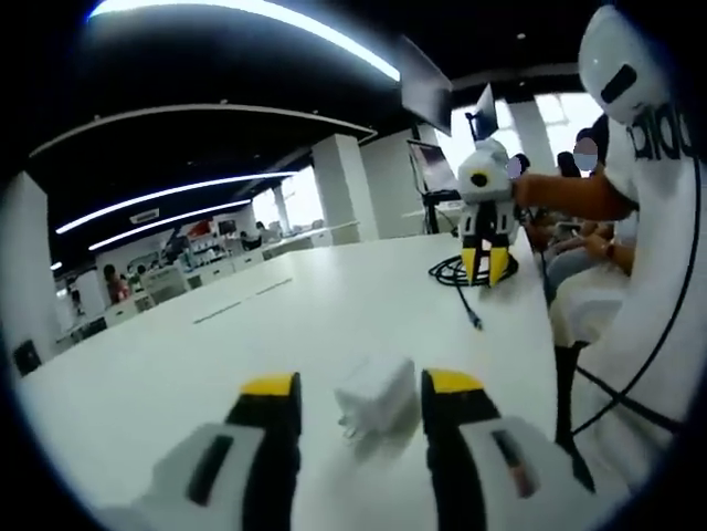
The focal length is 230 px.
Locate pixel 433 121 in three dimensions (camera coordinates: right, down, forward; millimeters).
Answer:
(336, -635, 850)

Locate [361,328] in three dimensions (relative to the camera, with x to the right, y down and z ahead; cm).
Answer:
(0.5, 7.5, 27.1)

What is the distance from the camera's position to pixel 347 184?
433.7cm

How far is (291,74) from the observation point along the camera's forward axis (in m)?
2.08

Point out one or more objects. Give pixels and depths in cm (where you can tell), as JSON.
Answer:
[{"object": "coiled black cable", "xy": [457, 278]}, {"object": "white table", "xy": [222, 342], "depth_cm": 30.1}, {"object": "white adapter", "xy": [377, 393], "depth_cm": 11.0}]

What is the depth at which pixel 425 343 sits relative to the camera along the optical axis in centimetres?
20.7

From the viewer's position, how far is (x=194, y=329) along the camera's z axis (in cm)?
38.3

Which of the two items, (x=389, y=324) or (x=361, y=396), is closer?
(x=361, y=396)

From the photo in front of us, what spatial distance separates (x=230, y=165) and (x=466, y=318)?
5189 mm

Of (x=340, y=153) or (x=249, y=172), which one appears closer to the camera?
(x=340, y=153)

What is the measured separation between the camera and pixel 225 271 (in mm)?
2205

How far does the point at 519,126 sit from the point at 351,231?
404.4 centimetres

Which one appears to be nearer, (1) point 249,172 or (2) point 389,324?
(2) point 389,324

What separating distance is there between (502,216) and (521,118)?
16.014 feet

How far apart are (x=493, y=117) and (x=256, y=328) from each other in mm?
1628

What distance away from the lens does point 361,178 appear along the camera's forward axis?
468.5 cm

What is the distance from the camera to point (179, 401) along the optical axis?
16.2 centimetres

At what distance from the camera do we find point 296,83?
2314mm
